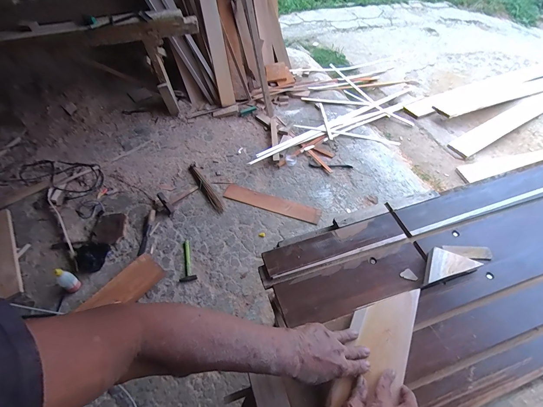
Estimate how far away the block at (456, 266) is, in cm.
59.8
